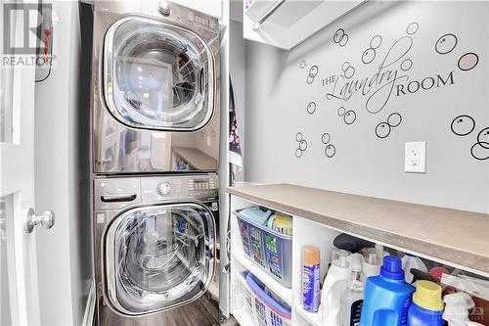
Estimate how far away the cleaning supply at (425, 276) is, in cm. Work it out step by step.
Opposite edges: (411, 282), (436, 282)
Physical span ≈ 8.1 cm
Span in pixels = 436 − 411 = 25 px
Focal length ≈ 230 px
Distance from the camera = focal length × physical span / span in pixels = 230 × 8.1 / 25 = 74.5 cm
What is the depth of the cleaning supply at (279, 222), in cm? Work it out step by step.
Opposite edges: (267, 224), (292, 224)
Physical span ≈ 11.1 cm
Span in pixels = 292 − 267 = 25 px
Distance from the camera = focal length × physical span / span in pixels = 230 × 11.1 / 25 = 102.1 cm
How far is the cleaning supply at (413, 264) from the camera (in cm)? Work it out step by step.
Opposite edges: (405, 253), (410, 283)
Physical span ≈ 10.2 cm
Span in pixels = √((410 − 405)² + (283 − 253)²) = 30 px
Distance from the camera = focal length × physical span / span in pixels = 230 × 10.2 / 30 = 78.2 cm
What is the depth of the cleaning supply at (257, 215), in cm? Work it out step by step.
Opposite edges: (238, 211), (267, 220)
Physical span ≈ 15.5 cm
Span in pixels = √((267 − 238)² + (220 − 211)²) = 30 px
Distance from the camera = focal length × physical span / span in pixels = 230 × 15.5 / 30 = 118.8 cm
